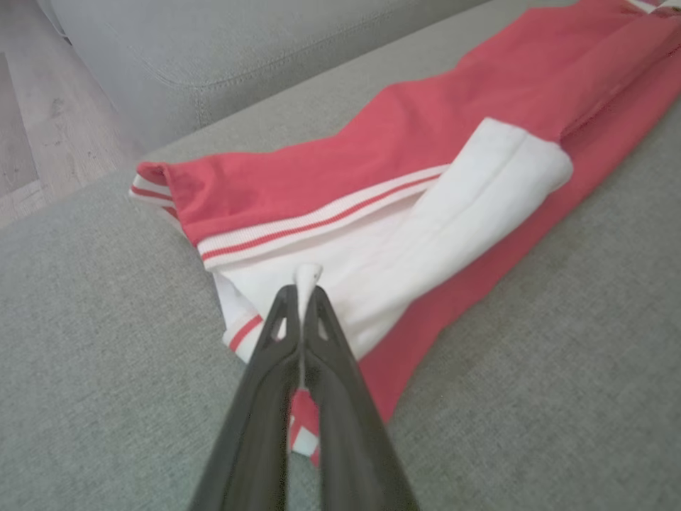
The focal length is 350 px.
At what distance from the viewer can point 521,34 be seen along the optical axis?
0.830 ft

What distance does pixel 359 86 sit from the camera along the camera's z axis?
0.275 m

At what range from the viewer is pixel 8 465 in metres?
0.115

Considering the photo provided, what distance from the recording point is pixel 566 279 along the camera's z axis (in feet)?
0.511

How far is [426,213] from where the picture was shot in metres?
0.150

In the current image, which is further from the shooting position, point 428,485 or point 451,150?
point 451,150

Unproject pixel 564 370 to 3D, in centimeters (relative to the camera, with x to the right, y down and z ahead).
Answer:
(8.3, 4.3, 13.4)

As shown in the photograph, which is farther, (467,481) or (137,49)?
(137,49)

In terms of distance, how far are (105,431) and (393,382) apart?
0.373ft

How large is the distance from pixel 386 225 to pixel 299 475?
0.341 feet

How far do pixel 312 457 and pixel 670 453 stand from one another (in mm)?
120

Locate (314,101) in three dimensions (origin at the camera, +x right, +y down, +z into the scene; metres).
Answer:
(-0.020, -0.118, 0.269)

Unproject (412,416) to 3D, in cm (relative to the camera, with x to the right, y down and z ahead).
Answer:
(2.6, 5.8, 12.4)

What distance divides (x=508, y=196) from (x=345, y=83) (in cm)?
18.8

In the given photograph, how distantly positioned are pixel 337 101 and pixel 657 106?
19.4 cm

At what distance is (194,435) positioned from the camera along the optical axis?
0.121 metres

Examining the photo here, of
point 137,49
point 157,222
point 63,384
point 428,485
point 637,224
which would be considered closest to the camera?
point 428,485

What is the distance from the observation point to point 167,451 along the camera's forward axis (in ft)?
0.386

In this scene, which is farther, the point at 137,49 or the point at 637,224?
the point at 137,49

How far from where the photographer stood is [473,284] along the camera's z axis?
0.493 ft

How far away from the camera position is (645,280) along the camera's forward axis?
0.510ft

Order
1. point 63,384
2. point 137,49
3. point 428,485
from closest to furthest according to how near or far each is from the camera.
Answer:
point 428,485, point 63,384, point 137,49

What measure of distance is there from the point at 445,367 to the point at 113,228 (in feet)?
0.641
